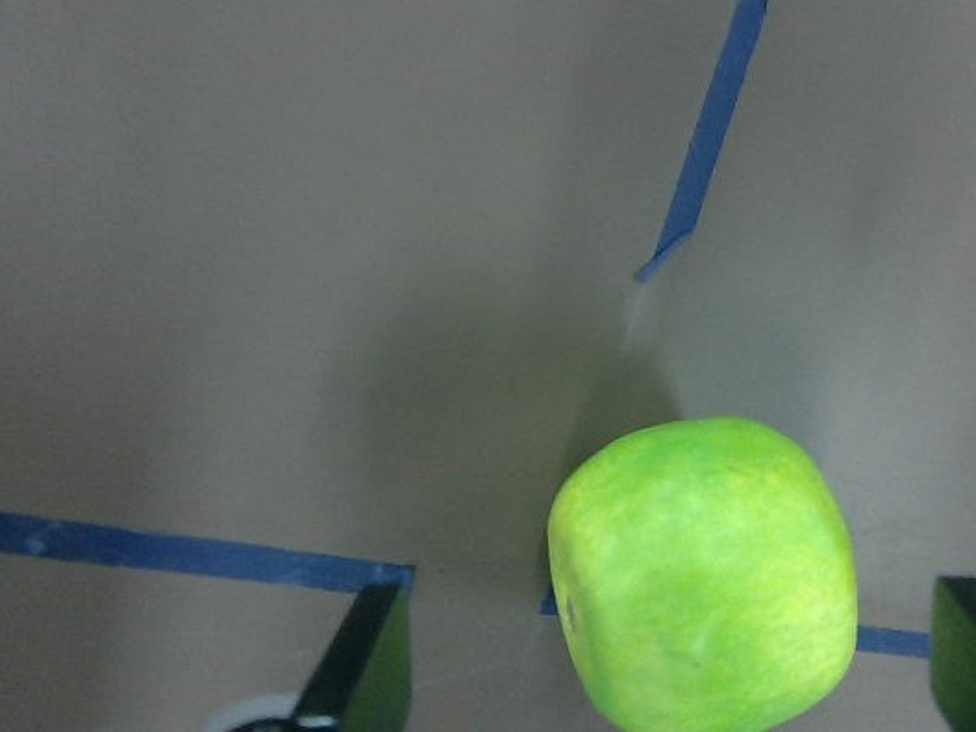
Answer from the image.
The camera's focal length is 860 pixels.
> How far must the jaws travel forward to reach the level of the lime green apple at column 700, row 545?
39 millimeters
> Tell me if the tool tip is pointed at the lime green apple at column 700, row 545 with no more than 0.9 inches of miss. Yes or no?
yes
